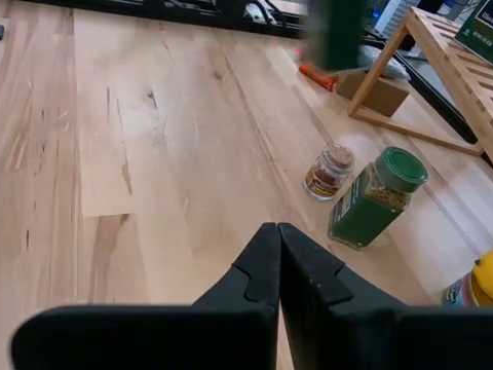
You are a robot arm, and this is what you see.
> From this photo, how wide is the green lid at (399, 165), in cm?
4.2 centimetres
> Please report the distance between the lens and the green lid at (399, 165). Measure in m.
0.288 metres
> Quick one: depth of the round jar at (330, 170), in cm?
35.9 centimetres
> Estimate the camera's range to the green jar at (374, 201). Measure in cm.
30.2 centimetres
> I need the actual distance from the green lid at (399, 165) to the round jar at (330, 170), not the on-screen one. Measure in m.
0.082 metres
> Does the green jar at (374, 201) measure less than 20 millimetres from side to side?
Nope
